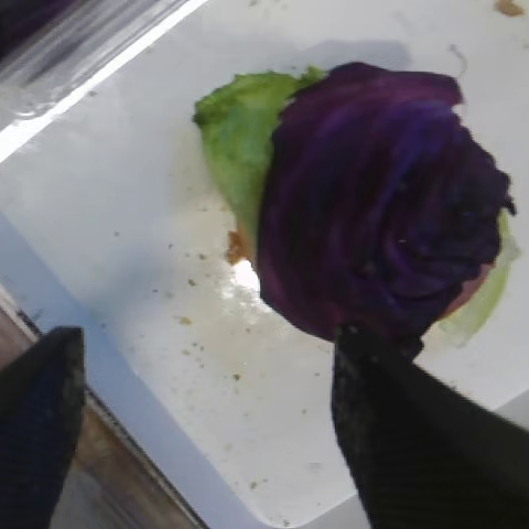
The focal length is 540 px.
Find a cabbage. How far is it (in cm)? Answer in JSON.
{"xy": [366, 197], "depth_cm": 16.5}
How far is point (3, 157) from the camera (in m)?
0.204
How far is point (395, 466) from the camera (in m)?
0.088
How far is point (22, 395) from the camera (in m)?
0.087
